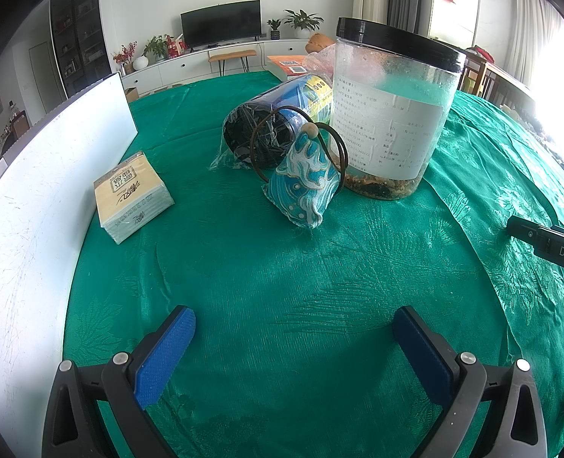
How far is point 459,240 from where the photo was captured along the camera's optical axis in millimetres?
132

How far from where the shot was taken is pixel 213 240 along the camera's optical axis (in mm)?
142

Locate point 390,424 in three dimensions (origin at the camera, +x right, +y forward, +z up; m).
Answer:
(0.050, 0.072, -0.092)

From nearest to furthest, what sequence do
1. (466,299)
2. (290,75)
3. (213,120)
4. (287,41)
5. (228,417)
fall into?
(228,417)
(466,299)
(213,120)
(290,75)
(287,41)

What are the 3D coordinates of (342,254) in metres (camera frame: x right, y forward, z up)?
(0.035, 0.133, -0.015)

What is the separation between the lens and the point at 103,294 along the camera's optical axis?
11.9 cm

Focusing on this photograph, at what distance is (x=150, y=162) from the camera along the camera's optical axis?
0.680 ft

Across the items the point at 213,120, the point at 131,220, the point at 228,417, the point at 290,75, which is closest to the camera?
the point at 228,417

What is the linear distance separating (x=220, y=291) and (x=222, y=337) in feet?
0.084

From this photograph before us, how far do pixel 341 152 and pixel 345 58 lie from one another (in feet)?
0.201

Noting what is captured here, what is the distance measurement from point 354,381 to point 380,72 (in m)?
0.156

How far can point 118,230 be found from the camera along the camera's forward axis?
5.32 inches

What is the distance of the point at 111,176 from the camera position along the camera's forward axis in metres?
0.154

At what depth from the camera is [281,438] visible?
2.88 inches

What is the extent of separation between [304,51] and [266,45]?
43.4 centimetres

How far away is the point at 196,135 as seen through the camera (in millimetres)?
232

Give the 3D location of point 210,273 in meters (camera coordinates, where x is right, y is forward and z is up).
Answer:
(-0.041, 0.128, -0.025)

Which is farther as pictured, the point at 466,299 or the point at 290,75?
the point at 290,75

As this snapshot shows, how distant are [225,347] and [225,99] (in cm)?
32.6

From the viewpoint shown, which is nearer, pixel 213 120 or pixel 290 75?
pixel 213 120

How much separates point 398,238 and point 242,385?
12.6 centimetres

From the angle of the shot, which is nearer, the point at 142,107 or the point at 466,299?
the point at 466,299

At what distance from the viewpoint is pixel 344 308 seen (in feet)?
0.369
